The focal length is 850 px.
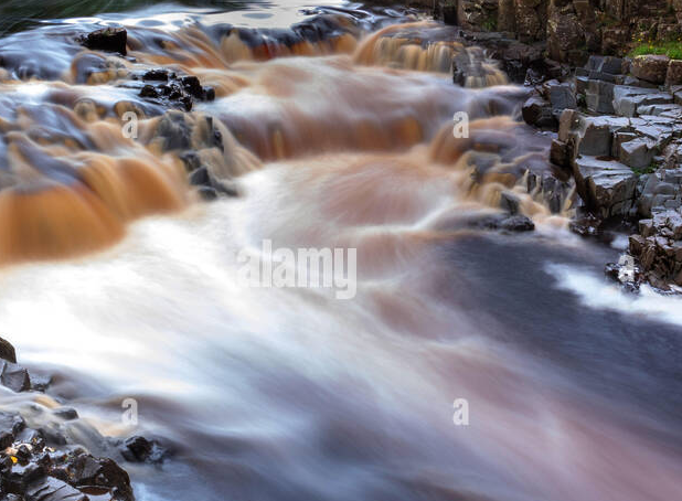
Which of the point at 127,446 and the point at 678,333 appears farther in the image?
the point at 678,333

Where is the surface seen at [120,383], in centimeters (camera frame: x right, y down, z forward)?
(-204, 123, 769)

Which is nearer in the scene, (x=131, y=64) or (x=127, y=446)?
(x=127, y=446)

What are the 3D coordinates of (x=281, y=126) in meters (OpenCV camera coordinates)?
(-1.02, -2.08, 14.60)

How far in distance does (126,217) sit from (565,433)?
650 cm

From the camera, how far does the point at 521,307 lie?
1010 cm

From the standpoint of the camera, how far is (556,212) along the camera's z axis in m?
12.1

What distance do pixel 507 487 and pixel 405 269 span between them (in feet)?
14.2

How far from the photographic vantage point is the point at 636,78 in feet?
46.9

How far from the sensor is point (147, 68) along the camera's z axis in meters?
15.4

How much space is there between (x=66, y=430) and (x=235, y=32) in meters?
13.1

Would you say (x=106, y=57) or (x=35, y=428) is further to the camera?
(x=106, y=57)

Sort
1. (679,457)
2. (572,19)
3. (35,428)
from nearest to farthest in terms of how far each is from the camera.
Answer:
(35,428) < (679,457) < (572,19)

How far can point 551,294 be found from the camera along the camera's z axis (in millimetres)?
10325

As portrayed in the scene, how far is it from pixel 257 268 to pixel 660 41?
8742 mm

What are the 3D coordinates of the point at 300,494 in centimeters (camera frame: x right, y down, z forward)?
(-33, 199, 677)

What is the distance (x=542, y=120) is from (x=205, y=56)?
6.88 metres

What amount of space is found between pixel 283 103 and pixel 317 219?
3.85 m

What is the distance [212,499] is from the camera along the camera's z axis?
644 cm

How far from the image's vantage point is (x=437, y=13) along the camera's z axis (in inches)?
815

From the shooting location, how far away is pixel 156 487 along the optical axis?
631 centimetres

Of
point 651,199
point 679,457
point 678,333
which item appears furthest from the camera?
point 651,199

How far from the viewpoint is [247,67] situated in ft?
55.9
